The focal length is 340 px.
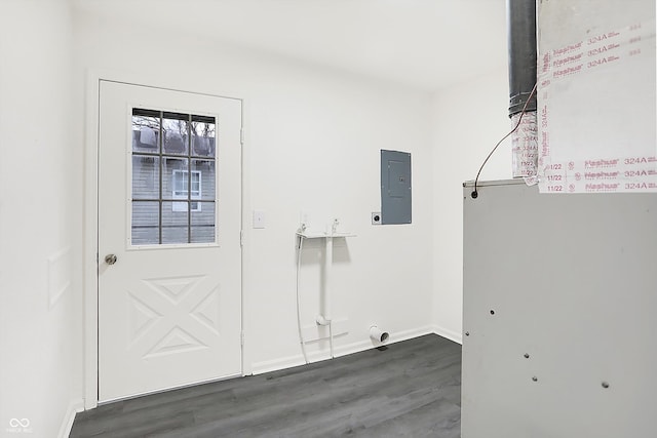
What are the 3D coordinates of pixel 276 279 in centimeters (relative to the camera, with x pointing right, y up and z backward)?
(-42, -49, -271)

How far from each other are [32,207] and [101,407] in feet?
4.80

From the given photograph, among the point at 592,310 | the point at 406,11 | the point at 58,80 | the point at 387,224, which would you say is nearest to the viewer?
the point at 592,310

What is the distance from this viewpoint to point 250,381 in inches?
98.6

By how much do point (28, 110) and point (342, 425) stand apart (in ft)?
7.27

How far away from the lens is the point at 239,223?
255 cm

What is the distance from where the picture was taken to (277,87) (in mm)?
2697

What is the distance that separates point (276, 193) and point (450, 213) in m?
1.78

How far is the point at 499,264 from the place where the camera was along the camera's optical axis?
983 mm

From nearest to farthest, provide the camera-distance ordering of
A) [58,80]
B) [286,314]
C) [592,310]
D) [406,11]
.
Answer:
[592,310]
[58,80]
[406,11]
[286,314]

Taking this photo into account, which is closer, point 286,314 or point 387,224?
point 286,314

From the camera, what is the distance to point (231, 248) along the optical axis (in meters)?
2.53

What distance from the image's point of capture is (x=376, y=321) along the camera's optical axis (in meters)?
3.20

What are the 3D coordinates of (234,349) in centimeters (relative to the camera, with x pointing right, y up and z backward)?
(-71, -98, -255)

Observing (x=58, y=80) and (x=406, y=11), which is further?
(x=406, y=11)

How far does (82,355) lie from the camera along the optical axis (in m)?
2.12

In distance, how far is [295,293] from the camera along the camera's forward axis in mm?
2793

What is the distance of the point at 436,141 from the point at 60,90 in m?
3.09

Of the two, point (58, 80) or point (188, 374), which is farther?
point (188, 374)

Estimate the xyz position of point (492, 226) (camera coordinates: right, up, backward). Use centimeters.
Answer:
(49, -2, -101)

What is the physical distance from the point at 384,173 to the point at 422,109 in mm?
864

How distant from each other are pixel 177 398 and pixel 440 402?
176 centimetres

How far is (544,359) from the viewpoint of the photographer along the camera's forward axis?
2.85 feet
